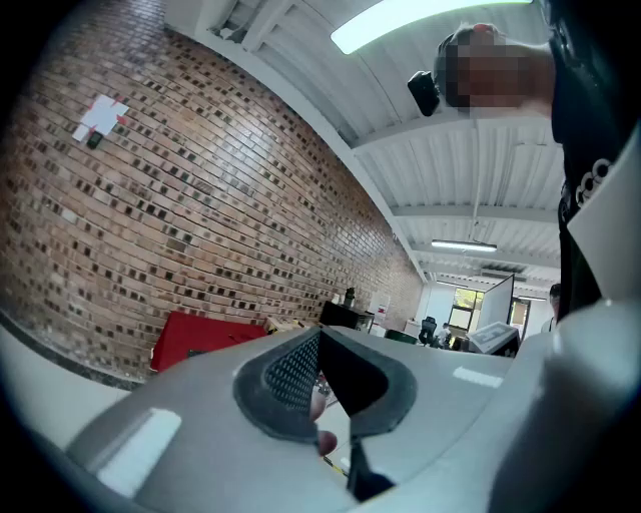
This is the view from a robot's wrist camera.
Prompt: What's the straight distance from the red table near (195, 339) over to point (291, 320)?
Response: about 80.4 centimeters

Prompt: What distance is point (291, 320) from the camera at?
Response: about 124.6 centimeters

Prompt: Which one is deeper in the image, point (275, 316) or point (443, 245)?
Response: point (443, 245)

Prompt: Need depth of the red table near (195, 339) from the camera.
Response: about 54.2 centimeters

